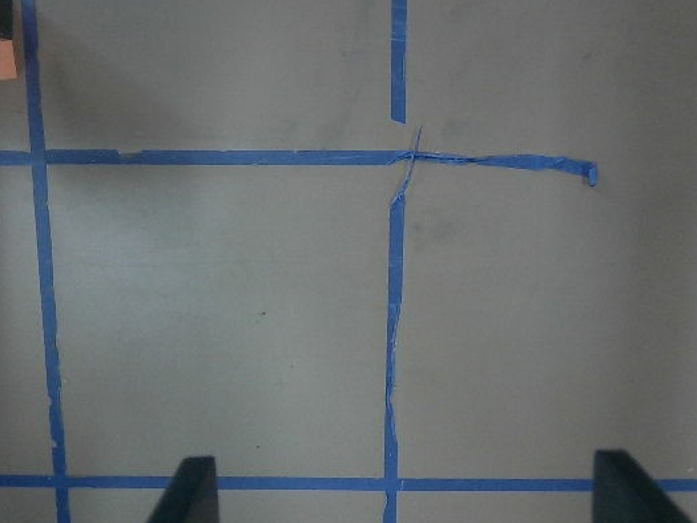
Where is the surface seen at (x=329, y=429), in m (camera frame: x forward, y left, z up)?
(0.457, 0.014, -0.123)

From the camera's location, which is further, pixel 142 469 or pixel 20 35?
pixel 142 469

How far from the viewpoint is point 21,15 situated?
1.318 ft

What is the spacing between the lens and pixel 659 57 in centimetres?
40.2

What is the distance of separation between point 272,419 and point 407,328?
0.120 metres

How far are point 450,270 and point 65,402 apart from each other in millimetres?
295

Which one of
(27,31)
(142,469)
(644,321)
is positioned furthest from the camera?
(142,469)

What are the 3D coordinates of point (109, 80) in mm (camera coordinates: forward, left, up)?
(410, 159, 120)

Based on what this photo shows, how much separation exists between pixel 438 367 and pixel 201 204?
20.3 cm

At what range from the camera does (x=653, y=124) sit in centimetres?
41.1

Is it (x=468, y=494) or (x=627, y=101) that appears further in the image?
(x=468, y=494)

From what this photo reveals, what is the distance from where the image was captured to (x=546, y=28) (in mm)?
400

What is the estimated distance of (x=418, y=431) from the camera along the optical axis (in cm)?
45.6

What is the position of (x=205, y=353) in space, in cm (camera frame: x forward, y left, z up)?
(44.7, 10.3, -6.6)

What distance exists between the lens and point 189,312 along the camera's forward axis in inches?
17.37

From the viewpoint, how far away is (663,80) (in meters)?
0.405

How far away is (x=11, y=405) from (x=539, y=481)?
39.2 cm

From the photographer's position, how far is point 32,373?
45.2 centimetres

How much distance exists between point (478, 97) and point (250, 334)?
22.7cm

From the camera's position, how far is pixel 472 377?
447 millimetres

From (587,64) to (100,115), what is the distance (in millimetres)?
326

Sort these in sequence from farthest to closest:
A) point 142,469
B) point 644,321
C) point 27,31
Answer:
point 142,469, point 644,321, point 27,31
